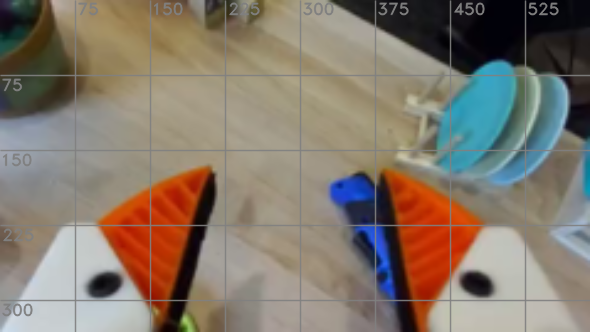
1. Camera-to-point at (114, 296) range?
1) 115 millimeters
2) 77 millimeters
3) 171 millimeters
1
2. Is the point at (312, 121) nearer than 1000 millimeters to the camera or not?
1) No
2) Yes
2
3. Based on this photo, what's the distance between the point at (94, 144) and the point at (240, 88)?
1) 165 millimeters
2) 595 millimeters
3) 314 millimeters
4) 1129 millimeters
1
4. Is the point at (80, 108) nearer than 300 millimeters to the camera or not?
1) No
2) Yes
1
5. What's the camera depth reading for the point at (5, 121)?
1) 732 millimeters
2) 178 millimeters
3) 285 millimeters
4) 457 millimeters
4
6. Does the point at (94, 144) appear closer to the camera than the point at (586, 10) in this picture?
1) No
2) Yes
2
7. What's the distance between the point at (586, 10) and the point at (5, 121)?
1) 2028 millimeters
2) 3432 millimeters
1
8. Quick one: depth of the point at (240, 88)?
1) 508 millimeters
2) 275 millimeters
1
